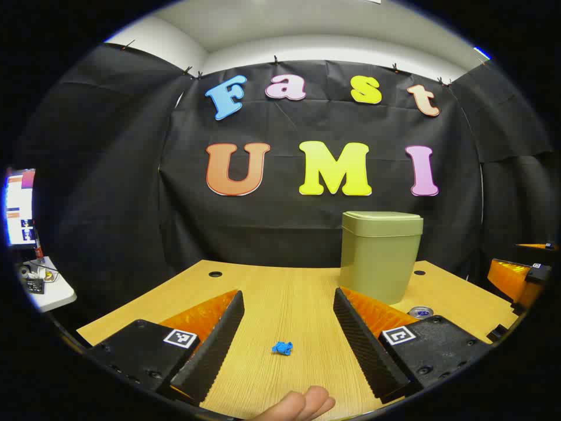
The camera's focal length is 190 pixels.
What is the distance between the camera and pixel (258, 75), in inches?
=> Approximately 37.7 in
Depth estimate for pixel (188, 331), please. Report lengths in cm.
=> Approximately 7.4 cm
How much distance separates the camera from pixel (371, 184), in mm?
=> Approximately 838 mm
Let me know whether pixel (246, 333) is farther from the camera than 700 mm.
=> No
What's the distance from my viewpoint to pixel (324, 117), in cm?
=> Approximately 92.9 cm
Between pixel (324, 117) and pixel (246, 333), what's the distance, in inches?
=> Approximately 44.8 in
